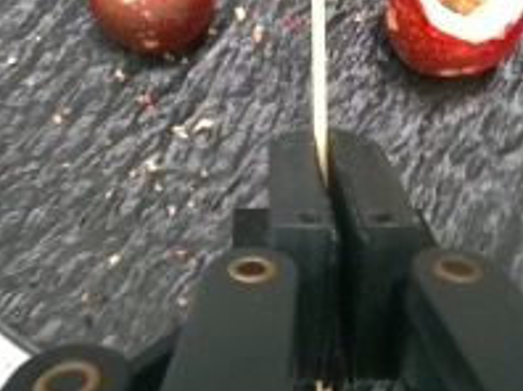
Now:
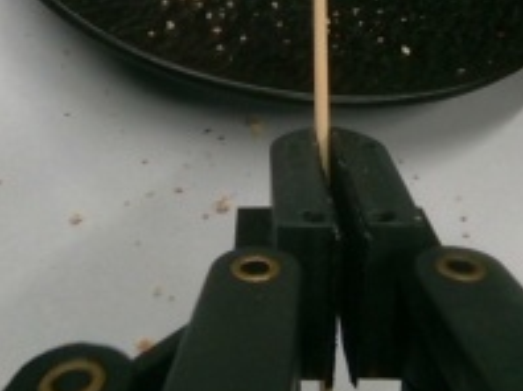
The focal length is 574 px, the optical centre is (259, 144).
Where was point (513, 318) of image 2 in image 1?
on the gripper
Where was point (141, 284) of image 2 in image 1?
out of view
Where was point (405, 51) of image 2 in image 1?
hidden
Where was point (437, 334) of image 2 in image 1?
on the gripper
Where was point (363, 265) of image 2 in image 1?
on the gripper
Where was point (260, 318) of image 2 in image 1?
on the gripper
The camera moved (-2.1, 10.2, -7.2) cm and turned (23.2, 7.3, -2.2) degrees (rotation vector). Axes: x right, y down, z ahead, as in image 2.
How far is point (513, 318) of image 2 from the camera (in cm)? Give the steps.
In image 1: it moves with the camera, so can't triangulate
Depth ≈ 5.9 cm
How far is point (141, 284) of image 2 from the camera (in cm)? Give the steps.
In image 1: out of view, so can't triangulate
Depth ≈ 13.5 cm
